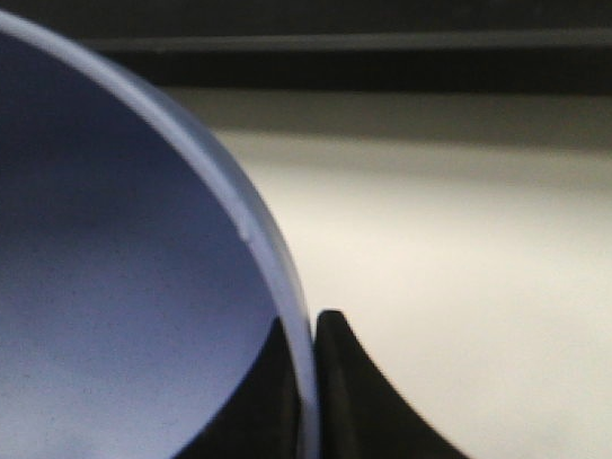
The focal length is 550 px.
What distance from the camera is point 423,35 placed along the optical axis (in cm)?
26.9

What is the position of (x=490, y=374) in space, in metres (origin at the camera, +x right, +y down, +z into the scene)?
(0.115, 0.090, 0.348)

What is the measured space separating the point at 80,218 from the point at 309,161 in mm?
237

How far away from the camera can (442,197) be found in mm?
341

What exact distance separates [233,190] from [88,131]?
0.057m

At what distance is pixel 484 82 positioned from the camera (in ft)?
0.850

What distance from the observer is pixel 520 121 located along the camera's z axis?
1.038 ft

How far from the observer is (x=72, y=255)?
14.8cm

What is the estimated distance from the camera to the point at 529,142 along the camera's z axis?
31.7 centimetres

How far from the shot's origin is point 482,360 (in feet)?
1.142

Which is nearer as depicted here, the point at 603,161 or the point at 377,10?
the point at 377,10

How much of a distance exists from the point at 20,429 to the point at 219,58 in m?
0.215

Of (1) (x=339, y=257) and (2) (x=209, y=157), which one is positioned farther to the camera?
(1) (x=339, y=257)

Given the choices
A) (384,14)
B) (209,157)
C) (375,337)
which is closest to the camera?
(209,157)

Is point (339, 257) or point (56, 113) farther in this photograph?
point (339, 257)

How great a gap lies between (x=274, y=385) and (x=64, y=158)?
85 mm

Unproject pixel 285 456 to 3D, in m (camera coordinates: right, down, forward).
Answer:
(-0.002, 0.027, 0.068)

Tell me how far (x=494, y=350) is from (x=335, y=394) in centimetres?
28.8

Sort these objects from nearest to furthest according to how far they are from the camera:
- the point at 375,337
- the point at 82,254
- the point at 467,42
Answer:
the point at 82,254
the point at 467,42
the point at 375,337

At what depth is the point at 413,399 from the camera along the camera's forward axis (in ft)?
1.212

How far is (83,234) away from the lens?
0.480 ft

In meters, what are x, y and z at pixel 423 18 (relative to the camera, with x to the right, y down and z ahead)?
(0.059, -0.106, 0.274)

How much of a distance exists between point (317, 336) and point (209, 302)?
0.047 m
